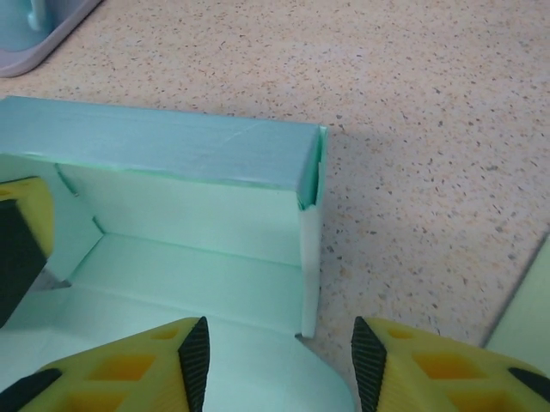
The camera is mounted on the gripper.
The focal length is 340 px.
<question>Does shifting the gripper leftward increase its distance from the paper box at (187, 214)? True or false?</question>
<answer>False</answer>
<question>Which direction, right or left, would a robot push the purple tray at (64, 16) to get it to the paper box at (187, 214)?</question>
<answer>Right</answer>
<question>Toward the purple tray at (64, 16): does the paper box at (187, 214) go closer to the camera or farther from the camera?</question>
<answer>Farther</answer>
